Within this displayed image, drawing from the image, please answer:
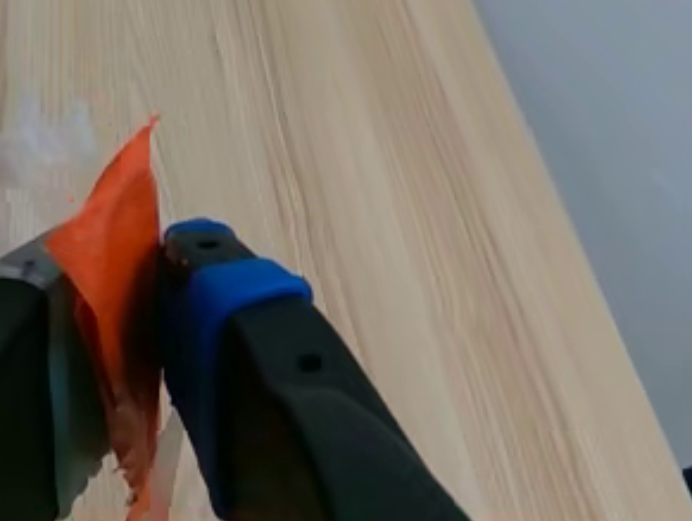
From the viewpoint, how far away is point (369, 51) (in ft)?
2.251

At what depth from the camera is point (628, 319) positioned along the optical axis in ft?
3.598

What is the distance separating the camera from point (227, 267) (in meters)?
0.109

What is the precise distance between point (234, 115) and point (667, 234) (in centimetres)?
59.6

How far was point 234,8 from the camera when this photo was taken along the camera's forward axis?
644mm

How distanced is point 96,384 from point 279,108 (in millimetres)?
502

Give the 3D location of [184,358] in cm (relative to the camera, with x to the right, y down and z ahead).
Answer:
(-1.9, 1.2, 11.1)

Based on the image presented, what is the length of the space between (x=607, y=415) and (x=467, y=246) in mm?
131

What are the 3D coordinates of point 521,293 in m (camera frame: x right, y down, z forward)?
(0.109, 0.021, 0.603)

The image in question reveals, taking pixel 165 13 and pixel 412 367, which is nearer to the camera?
pixel 412 367

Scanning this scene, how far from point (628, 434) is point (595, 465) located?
0.130ft

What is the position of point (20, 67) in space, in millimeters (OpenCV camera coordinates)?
(-189, -112, 521)

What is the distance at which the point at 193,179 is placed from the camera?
533mm

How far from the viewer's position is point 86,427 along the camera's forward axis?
0.114 metres

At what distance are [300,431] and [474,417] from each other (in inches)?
17.99

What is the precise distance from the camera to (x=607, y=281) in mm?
1075

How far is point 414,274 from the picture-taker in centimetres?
56.9

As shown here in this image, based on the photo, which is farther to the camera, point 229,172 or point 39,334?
point 229,172

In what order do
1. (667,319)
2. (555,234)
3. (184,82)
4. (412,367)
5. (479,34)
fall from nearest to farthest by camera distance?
(412,367) < (184,82) < (555,234) < (479,34) < (667,319)

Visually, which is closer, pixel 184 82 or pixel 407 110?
pixel 184 82

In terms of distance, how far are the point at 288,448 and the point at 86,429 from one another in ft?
0.143

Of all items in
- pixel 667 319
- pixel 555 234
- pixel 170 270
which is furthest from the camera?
pixel 667 319

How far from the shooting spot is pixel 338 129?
618mm
